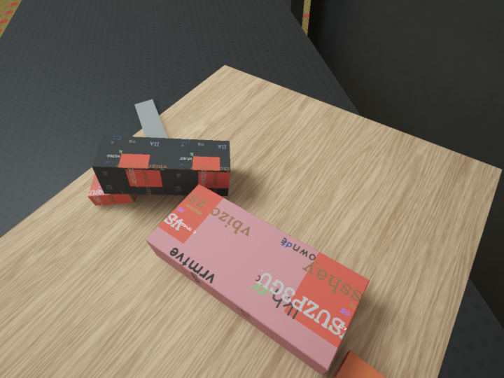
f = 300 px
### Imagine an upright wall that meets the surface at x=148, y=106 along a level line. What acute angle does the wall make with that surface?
90 degrees.

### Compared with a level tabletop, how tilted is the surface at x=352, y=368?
0 degrees.

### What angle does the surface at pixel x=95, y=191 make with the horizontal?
0 degrees.

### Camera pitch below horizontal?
54 degrees.

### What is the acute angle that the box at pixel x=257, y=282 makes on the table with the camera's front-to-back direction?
52 degrees.

